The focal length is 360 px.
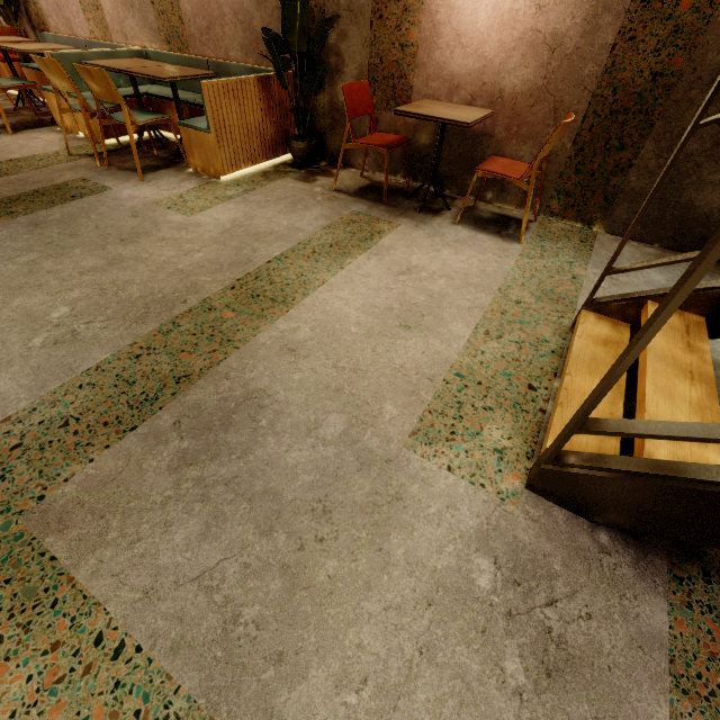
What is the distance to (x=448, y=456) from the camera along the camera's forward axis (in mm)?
1530

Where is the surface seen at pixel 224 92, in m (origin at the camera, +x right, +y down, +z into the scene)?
(-1.24, -2.45, 3.30)

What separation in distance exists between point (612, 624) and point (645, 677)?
13 centimetres

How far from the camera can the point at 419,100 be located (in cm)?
341

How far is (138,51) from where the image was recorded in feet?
14.9

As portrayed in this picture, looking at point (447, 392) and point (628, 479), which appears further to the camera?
point (447, 392)

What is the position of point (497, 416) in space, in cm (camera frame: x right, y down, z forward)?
(65, 27, 169)

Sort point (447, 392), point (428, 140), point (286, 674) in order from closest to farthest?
point (286, 674) < point (447, 392) < point (428, 140)

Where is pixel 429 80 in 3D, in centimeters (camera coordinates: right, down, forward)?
(63, -254, 327)

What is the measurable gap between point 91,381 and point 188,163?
3.04 m

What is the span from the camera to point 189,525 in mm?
1273

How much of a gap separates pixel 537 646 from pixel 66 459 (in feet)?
5.87

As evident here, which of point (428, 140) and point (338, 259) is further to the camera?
point (428, 140)

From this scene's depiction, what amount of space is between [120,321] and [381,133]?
2.95 m

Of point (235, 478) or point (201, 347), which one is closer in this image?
point (235, 478)

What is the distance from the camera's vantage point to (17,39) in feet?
15.7

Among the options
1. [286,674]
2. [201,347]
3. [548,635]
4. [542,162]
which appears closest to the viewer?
[286,674]

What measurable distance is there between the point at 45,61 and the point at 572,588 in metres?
5.37

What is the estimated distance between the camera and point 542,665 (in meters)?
1.05

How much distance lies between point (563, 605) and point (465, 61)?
12.6 feet

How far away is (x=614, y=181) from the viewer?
3.00 m

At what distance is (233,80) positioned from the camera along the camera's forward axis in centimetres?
332

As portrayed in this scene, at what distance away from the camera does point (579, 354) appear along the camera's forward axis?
1.79m
